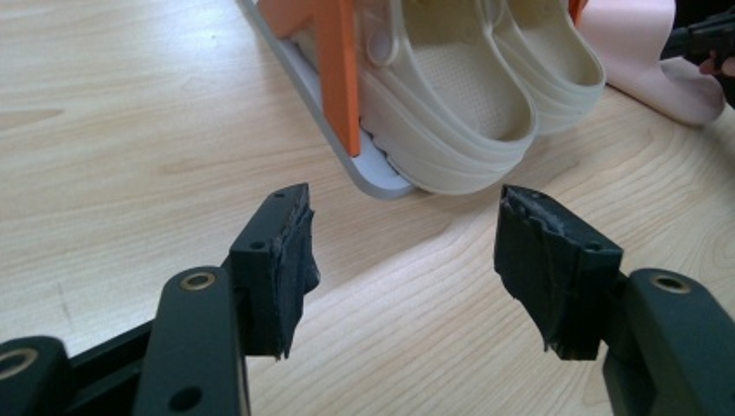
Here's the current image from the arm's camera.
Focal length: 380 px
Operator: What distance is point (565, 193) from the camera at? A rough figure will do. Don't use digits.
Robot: Thirty centimetres.
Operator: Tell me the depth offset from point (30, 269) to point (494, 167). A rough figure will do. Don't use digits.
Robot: Five centimetres.
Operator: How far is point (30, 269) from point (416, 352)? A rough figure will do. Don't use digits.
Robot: Nineteen centimetres.
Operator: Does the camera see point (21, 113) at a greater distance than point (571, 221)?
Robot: Yep.
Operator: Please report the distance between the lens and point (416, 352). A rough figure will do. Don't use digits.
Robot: Twenty centimetres.
